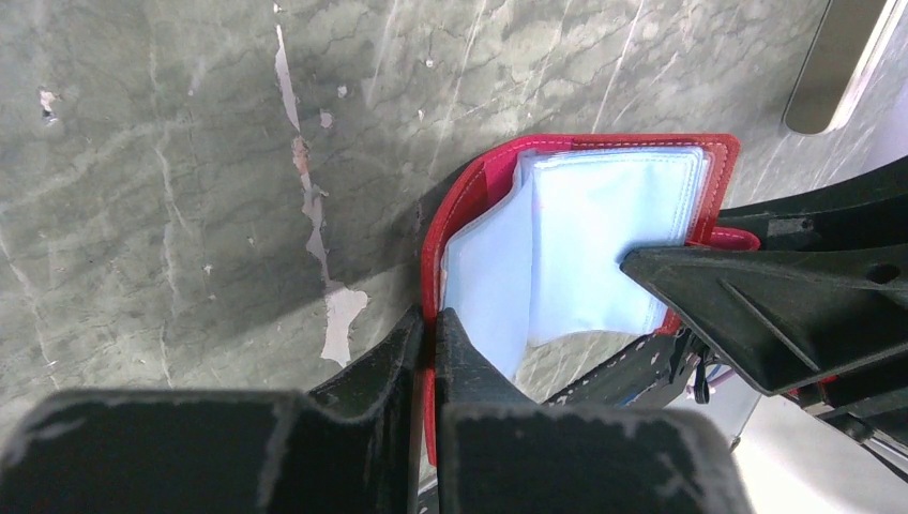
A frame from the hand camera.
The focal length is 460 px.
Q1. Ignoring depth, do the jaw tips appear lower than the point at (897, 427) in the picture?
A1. No.

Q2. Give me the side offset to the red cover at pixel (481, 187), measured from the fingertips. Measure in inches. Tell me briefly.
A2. Best guess: 0.6 inches right.

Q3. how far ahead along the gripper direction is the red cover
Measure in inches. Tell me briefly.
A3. 1.7 inches in the pointing direction.

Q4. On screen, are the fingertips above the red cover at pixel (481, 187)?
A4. No.

